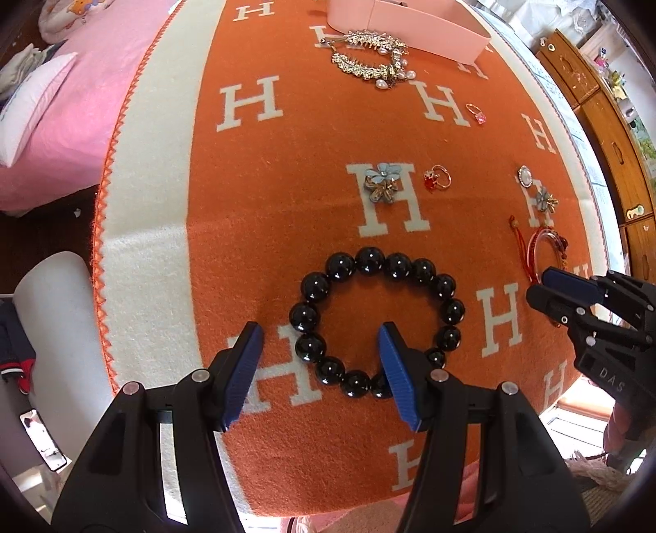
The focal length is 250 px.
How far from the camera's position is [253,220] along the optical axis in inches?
6.25

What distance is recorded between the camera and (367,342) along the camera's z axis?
145 millimetres

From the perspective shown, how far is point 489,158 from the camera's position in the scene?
0.620ft

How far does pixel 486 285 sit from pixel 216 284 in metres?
0.191

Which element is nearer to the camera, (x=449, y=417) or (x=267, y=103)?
(x=449, y=417)

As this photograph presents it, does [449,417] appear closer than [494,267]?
Yes

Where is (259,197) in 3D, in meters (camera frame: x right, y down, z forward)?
(-0.042, -0.041, 0.162)

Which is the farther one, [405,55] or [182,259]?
[405,55]

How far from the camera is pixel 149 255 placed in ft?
0.482

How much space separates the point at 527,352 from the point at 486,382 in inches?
2.08

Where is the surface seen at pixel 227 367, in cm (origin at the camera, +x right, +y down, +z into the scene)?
(-3.5, 4.0, 8.4)

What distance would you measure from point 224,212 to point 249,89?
0.372 feet

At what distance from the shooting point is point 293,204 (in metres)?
0.162

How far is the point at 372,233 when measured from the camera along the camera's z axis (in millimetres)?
161

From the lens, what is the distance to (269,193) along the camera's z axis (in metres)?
0.163

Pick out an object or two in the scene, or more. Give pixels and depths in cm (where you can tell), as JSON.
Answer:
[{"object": "pink bed", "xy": [102, 89]}, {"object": "orange blanket", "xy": [287, 197], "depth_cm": 16.3}, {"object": "red-stone ring", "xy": [437, 178]}, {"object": "black bead bracelet", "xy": [375, 320]}]

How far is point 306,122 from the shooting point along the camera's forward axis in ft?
0.568

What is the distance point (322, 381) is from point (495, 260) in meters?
0.159
